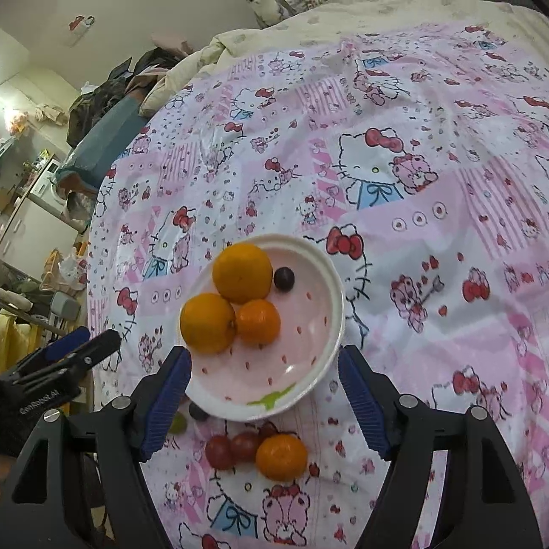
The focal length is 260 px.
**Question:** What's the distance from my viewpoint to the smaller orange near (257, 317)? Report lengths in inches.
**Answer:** approximately 9.4 inches

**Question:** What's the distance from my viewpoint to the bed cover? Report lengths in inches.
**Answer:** approximately 7.8 inches

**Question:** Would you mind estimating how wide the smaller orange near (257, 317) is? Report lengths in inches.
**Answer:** approximately 1.6 inches

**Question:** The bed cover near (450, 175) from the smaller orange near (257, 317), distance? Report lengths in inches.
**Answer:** approximately 9.5 inches

